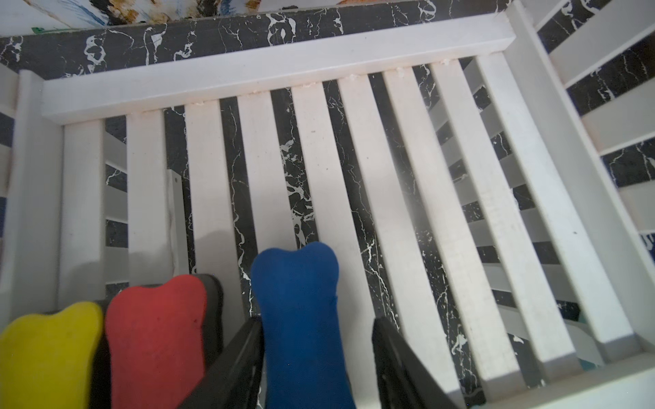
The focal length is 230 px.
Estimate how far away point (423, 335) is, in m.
0.107
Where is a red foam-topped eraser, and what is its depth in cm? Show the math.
Position in the image: (153, 321)
Edge pixels: (108, 342), (202, 342)
Span in pixels = 202 - 108 = 94 px
Real span ≈ 3.5 cm
Distance = focal length · real span / span in pixels = 230 · 3.5 / 94 = 8.6 cm
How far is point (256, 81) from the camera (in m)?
0.125
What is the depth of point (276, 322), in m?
0.087
